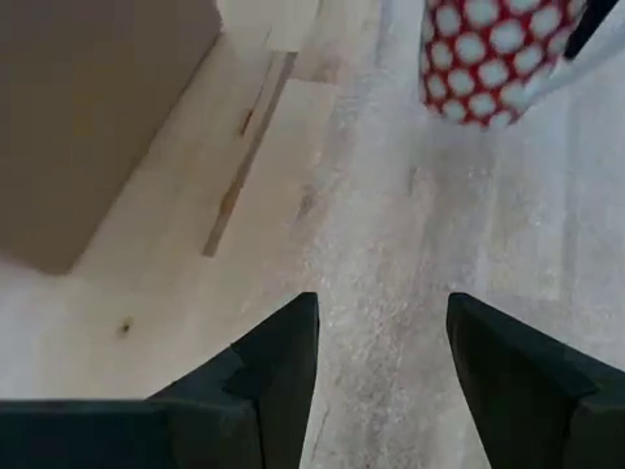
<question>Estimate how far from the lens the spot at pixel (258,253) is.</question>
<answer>277 millimetres</answer>
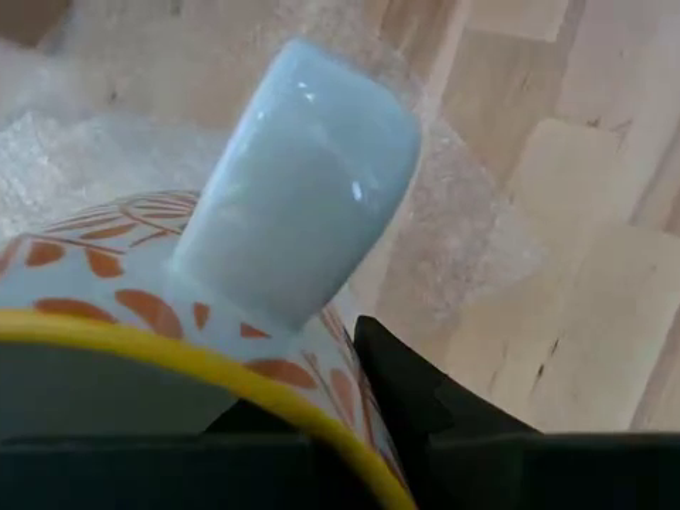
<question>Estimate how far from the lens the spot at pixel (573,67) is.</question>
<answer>228 millimetres</answer>
